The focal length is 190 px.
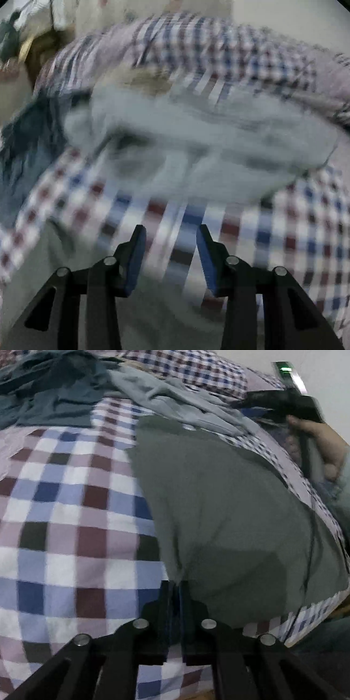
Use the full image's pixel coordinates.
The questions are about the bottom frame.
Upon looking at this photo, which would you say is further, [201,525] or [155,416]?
[155,416]

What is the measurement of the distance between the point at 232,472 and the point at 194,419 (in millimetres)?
239

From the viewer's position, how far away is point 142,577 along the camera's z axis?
0.493 feet

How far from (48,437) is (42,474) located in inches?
2.77

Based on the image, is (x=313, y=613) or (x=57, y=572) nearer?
(x=57, y=572)

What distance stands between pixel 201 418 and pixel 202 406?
66mm

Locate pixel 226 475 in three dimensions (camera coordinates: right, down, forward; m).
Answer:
(0.071, -0.069, 0.250)

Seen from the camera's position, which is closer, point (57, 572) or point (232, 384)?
point (57, 572)

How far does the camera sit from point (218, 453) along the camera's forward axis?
27.7cm

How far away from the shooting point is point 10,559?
0.103 meters

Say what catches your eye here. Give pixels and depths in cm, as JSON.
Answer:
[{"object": "grey-green garment", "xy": [226, 515], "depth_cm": 20.8}]

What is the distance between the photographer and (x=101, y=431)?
232mm

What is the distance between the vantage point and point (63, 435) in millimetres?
192

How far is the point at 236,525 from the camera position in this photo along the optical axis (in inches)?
8.14

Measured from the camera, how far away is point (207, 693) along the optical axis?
0.164 m

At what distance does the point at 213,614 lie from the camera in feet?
0.515

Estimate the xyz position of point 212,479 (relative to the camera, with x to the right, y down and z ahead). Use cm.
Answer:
(4.7, -5.8, 23.3)

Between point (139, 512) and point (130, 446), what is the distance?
105 mm
